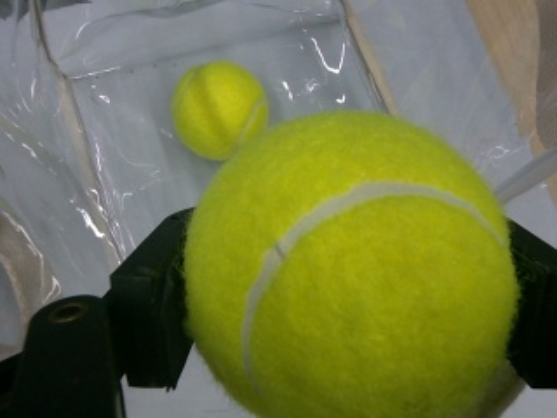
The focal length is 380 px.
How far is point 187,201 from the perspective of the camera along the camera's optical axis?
0.291 metres

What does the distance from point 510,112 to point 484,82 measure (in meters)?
0.035

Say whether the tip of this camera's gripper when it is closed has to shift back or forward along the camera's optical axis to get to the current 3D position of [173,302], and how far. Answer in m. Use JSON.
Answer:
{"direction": "back", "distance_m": 0.037}

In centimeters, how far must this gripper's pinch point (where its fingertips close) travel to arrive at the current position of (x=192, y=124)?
16.4

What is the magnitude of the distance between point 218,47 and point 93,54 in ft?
0.316

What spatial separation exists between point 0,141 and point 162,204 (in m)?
0.128

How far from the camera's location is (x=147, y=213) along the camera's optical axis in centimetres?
28.8

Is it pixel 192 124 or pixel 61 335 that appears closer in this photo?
pixel 61 335

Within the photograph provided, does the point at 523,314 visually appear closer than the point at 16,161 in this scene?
Yes

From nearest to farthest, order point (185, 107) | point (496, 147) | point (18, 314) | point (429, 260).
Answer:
point (429, 260) < point (185, 107) < point (18, 314) < point (496, 147)

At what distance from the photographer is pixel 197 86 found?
0.242 m

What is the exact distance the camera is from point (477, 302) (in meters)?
0.059

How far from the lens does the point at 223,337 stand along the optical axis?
64 mm

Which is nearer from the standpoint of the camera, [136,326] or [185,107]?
[136,326]

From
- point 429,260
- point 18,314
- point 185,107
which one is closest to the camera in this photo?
point 429,260

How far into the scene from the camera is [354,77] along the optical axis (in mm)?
319

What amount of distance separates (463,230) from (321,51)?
0.970 feet

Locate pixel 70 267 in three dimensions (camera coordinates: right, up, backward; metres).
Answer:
(-0.147, -0.042, -0.278)

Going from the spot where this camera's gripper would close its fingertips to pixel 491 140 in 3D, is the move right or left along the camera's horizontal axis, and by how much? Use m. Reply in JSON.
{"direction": "right", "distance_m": 0.168}

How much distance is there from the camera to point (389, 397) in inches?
2.18

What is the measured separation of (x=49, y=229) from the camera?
0.282m

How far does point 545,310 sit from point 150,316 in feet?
0.238

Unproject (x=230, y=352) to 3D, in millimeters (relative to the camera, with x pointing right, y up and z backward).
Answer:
(-8, -24, -63)

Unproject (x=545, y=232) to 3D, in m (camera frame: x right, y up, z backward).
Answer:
(0.224, -0.020, -0.301)

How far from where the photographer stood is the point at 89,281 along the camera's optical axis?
276 millimetres

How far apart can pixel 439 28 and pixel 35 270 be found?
38.3 centimetres

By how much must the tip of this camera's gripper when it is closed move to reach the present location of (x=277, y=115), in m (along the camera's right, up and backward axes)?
(-0.016, 0.082, -0.197)
